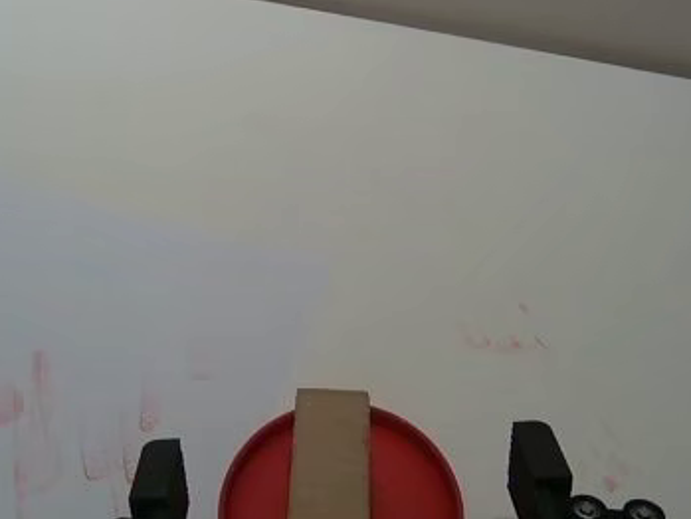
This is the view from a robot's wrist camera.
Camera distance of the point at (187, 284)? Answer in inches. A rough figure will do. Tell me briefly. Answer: 11 in or so.
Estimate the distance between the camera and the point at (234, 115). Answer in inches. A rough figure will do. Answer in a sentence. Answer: The camera is 13 in from the point at (234, 115).
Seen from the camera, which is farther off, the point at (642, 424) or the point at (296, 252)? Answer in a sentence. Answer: I think the point at (296, 252).
